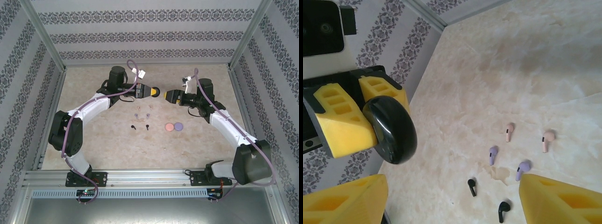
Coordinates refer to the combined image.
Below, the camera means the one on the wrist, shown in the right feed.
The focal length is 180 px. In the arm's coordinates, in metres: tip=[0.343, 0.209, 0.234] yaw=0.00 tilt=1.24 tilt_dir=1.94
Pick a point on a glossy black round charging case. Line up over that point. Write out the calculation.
Glossy black round charging case: pixel (391, 130)
Going straight down, the gripper lands at: (589, 218)
Gap right in the image: about -0.023 m
Gap up in the image: about 0.030 m
Image right, in the arm's axes = (cos(yaw), sin(yaw)) = (cos(0.00), sin(0.00)) = (1.000, 0.000)
Image up, in the arm's axes = (-sin(yaw), cos(yaw)) = (0.000, 1.000)
Move = gap right * image right + gap up * image up = -0.023 * (1.000, 0.000) + 0.030 * (0.000, 1.000) = (-0.023, 0.030) m
Target = tip + move = (0.343, 0.209) + (-0.023, 0.030) = (0.320, 0.239) m
Distance to move = sqrt((-0.023)^2 + 0.030^2) = 0.038 m
Lined up before moving (within 0.02 m)? 0.038 >= 0.02, so no
